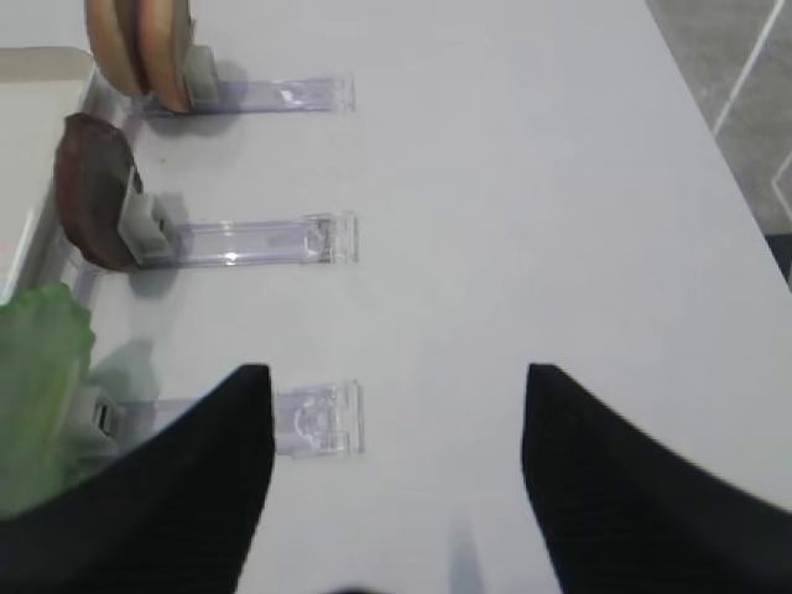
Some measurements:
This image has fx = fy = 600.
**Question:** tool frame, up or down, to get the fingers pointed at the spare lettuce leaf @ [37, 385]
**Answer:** Down.

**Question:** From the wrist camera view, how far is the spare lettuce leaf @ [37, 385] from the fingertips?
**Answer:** About 213mm.

